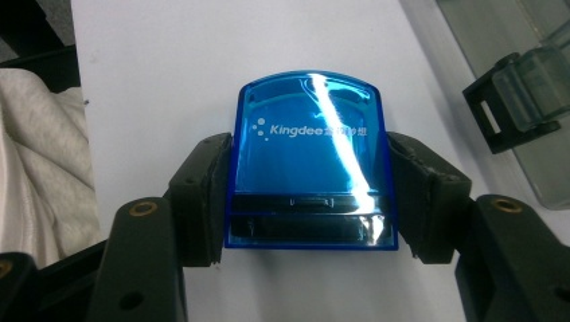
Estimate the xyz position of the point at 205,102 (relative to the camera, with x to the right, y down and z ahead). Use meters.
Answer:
(-0.032, -0.023, 0.117)

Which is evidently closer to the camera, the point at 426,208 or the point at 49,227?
the point at 426,208

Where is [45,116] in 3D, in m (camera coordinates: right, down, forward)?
(-0.164, -0.031, 0.199)

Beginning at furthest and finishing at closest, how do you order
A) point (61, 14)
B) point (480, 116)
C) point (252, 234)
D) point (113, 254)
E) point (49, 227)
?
point (61, 14)
point (49, 227)
point (480, 116)
point (252, 234)
point (113, 254)

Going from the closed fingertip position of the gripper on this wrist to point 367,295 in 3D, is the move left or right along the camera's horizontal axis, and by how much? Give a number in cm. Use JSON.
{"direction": "right", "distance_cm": 1.9}

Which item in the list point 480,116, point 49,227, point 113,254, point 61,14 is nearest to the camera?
point 113,254

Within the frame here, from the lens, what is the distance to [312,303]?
96 mm

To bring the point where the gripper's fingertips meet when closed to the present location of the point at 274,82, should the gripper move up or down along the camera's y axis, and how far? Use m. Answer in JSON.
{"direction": "up", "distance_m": 0.031}

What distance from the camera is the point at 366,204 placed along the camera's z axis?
8.1 cm

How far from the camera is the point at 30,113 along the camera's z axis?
0.20 meters

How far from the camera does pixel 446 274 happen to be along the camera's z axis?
9.9cm

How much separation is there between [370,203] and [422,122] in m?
0.05

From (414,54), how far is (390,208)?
7.4cm

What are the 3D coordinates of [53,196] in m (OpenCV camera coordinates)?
(-0.144, 0.022, 0.180)

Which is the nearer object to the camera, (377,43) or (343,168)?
(343,168)

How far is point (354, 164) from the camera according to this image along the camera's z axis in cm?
8.4

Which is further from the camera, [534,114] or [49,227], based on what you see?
[49,227]

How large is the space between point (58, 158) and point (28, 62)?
0.20 meters

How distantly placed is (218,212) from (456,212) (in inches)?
2.32

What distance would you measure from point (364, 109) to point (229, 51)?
0.07m

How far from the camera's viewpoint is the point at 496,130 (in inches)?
4.19

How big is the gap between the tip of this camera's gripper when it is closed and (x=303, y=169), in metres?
0.03

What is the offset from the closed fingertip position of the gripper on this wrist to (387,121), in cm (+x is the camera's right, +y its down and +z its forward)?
(3.1, -2.2, 0.1)

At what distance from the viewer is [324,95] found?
0.09 metres

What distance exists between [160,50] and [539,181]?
153 mm

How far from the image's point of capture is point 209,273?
99 millimetres

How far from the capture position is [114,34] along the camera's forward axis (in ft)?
0.41
